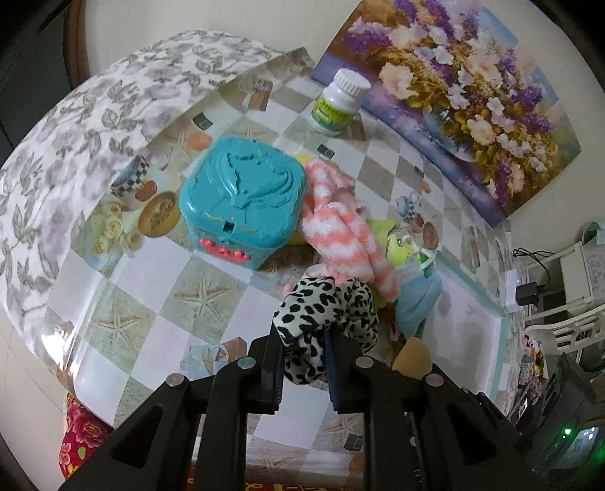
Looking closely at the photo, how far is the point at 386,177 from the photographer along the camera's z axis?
1.119 feet

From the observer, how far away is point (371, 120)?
15.35 inches

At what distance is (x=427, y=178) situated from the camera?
0.390 m

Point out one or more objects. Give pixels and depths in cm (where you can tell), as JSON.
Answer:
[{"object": "white pill bottle", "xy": [337, 102], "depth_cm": 26.0}, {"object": "teal plastic box", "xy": [242, 204], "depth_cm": 14.0}, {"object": "leopard-print scrunchie", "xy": [325, 317], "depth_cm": 10.4}, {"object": "flower painting", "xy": [472, 87]}]

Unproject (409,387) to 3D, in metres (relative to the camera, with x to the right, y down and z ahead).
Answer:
(0.038, 0.045, 0.066)

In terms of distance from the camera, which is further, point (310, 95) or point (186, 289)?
point (310, 95)

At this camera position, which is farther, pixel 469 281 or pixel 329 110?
pixel 469 281

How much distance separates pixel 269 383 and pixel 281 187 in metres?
0.124

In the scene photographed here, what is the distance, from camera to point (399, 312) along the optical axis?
0.669ft

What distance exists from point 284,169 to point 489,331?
1.590ft

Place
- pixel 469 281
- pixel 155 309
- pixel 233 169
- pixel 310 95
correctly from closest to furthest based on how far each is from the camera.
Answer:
pixel 233 169, pixel 155 309, pixel 469 281, pixel 310 95

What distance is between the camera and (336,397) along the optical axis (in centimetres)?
6.7

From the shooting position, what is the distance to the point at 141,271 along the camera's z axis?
180 millimetres

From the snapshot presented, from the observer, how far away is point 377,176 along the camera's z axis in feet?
1.092

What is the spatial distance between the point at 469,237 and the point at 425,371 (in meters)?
0.365

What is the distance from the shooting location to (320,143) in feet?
1.020

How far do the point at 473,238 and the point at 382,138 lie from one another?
28.6 centimetres

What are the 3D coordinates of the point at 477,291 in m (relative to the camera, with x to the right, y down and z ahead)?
(0.313, 0.058, 0.324)
